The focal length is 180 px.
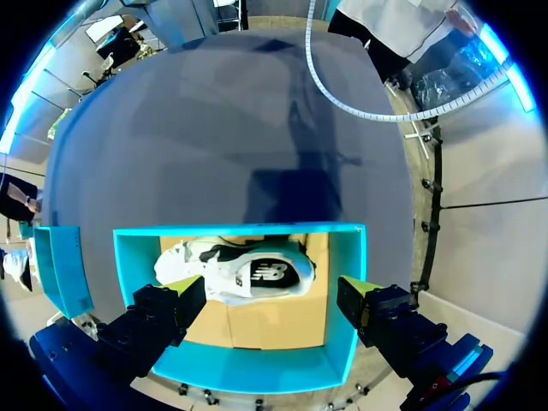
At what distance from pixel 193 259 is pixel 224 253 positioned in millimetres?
56

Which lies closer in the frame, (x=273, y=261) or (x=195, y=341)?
(x=273, y=261)

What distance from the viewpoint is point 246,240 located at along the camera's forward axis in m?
0.34

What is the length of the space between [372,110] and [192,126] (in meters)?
0.45

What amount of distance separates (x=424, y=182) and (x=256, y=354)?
162.4 centimetres

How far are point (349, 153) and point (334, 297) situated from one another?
0.977 ft

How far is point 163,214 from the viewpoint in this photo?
0.35m

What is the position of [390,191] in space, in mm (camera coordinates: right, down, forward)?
(272, -42, 352)

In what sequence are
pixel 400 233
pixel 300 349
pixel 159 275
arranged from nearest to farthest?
pixel 159 275 < pixel 300 349 < pixel 400 233

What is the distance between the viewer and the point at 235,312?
33.1 centimetres

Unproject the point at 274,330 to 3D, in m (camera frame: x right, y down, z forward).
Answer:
(0.004, 0.260, 0.329)

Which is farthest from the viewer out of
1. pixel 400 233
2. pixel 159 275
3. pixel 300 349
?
pixel 400 233

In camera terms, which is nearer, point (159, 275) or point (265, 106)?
point (159, 275)

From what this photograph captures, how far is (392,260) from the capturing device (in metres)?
0.34

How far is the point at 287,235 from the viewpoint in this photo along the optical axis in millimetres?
340

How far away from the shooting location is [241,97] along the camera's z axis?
14.27 inches

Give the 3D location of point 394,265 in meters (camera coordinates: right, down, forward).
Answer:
(0.287, 0.133, 0.343)

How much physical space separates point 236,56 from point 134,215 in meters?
0.51

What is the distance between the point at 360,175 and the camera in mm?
353

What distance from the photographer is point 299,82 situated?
36.6 centimetres

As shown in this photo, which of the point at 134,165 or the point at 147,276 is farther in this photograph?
the point at 134,165

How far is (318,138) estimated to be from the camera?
14.07 inches

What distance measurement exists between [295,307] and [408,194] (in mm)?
374
